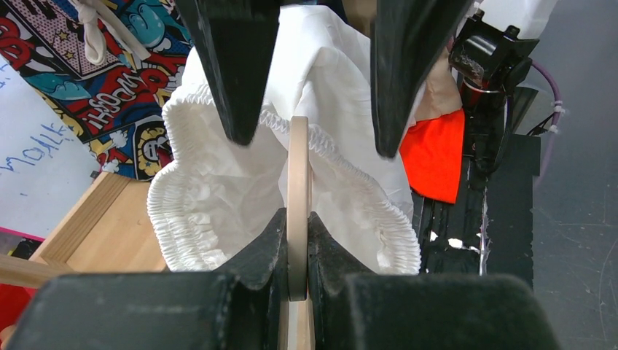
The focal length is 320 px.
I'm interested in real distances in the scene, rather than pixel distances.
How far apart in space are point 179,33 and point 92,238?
0.38 m

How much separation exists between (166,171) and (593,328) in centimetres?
45.1

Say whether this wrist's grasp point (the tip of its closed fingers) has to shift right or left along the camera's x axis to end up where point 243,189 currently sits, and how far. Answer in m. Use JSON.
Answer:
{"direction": "left", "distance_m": 0.045}

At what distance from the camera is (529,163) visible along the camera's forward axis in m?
0.43

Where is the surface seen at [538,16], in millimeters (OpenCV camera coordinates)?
(256, -176, 339)

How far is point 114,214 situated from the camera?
55.7cm

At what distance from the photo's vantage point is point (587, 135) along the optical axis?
1.404 ft

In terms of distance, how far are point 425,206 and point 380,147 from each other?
35.9 centimetres

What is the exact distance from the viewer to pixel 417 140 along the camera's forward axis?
0.47 metres

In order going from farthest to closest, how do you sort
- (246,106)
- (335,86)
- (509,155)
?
(509,155) → (335,86) → (246,106)

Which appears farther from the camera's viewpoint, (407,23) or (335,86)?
(335,86)

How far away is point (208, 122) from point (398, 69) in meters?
0.14

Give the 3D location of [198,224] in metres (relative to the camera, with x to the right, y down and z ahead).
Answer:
(-0.081, 0.036, 0.244)

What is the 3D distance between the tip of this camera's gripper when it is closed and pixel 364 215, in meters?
0.09

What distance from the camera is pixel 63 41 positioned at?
41.7cm

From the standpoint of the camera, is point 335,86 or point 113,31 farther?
point 113,31

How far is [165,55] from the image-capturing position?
425mm

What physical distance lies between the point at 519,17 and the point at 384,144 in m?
0.35

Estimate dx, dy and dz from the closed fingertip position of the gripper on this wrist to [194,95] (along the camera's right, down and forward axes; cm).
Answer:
(-6.2, -6.7, 3.8)

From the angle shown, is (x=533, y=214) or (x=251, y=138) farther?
(x=533, y=214)

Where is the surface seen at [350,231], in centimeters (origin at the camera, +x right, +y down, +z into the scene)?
(3.5, 4.0, 23.9)

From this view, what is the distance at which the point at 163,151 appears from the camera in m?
0.57

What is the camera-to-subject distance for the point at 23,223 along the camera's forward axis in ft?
1.70

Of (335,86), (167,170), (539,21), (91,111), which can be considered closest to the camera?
(335,86)

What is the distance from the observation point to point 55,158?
554 mm

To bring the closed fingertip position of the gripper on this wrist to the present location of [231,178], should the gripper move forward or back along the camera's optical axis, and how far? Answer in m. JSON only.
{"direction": "forward", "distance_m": 0.089}

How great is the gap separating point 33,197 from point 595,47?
94.7 centimetres
